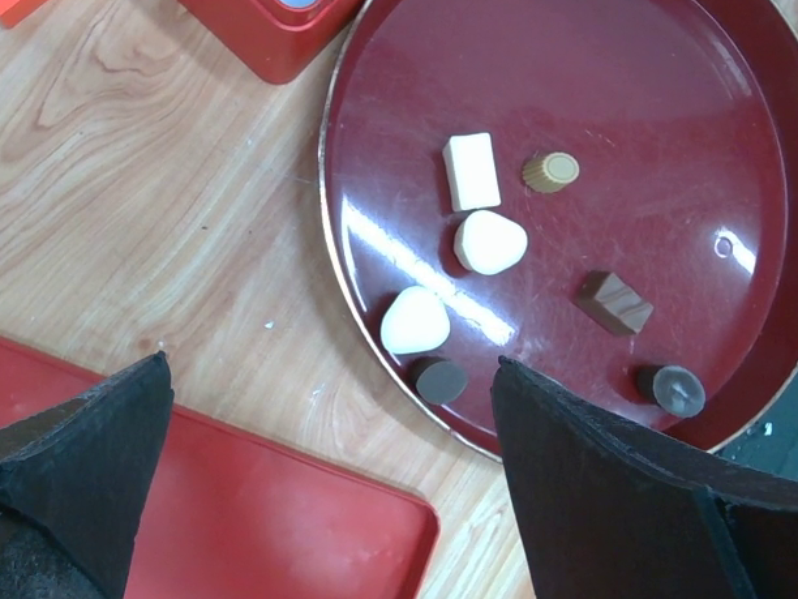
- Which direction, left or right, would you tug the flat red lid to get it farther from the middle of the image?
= left
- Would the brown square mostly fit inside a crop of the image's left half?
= no
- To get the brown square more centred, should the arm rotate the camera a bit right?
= yes
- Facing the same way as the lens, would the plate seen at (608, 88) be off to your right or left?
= right
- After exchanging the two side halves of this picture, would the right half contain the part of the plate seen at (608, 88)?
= no
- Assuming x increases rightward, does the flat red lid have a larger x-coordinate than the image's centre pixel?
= no
